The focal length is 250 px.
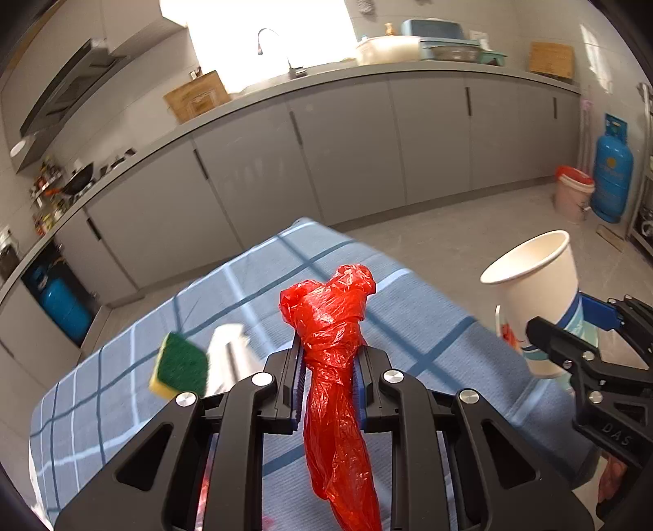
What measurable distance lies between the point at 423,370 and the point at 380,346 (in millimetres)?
49

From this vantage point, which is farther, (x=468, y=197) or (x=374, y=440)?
(x=468, y=197)

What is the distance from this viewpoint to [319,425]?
0.08 metres

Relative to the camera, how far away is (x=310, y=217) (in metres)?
1.18

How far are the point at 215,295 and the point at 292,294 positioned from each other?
28.4 cm

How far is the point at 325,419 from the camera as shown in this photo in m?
0.08

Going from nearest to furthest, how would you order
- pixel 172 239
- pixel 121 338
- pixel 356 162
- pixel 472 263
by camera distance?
pixel 121 338
pixel 472 263
pixel 356 162
pixel 172 239

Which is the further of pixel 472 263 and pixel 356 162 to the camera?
pixel 356 162

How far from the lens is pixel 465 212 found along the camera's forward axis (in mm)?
1162

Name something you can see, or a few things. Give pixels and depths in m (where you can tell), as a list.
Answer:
- blue checked tablecloth [408, 302]: 0.261 m
- blue gas cylinder [612, 172]
- crumpled red plastic bag [335, 327]: 0.100 m
- green-yellow sponge [180, 364]: 0.202 m
- pink bucket [571, 194]

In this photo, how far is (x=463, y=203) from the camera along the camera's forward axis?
122.0 cm

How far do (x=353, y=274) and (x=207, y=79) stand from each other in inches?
59.24

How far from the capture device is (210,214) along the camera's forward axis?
1.09 m

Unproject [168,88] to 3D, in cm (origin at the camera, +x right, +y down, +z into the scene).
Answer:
(-97.8, -113.1, 105.0)

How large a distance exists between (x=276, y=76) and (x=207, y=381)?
1559 millimetres

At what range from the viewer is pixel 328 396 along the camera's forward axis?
3.41 inches

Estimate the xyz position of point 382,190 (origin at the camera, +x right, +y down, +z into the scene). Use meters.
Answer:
(0.277, -0.367, 1.131)

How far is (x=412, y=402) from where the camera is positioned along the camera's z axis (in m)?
0.06
